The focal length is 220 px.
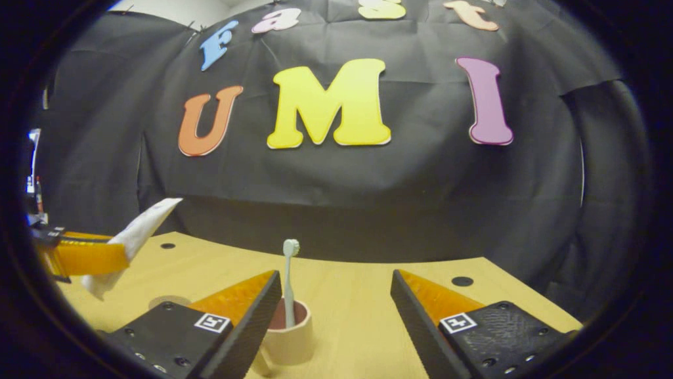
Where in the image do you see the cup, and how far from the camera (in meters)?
[288,337], 0.164 meters

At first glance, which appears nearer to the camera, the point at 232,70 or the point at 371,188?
the point at 371,188

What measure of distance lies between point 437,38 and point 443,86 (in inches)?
10.66

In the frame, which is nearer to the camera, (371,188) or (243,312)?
(243,312)

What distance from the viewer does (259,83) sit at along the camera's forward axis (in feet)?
2.010

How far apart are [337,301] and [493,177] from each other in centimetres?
49.6

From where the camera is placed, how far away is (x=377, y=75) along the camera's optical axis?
52.6cm

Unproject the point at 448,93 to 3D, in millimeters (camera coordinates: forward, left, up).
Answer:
(462, -310, 297)

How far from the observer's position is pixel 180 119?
672 mm

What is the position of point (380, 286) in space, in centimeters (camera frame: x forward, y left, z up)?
(39.5, -9.3, -23.4)

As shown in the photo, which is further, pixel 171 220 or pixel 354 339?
pixel 171 220

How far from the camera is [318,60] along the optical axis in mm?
573

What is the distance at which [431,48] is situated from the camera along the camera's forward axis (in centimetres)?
48.4

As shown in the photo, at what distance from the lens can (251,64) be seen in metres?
0.620

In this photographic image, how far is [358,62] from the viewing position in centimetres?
54.2

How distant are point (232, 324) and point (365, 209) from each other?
46.8cm

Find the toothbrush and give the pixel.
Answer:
(288,280)

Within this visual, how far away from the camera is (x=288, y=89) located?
1.934 ft

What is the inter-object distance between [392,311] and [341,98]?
0.596 m
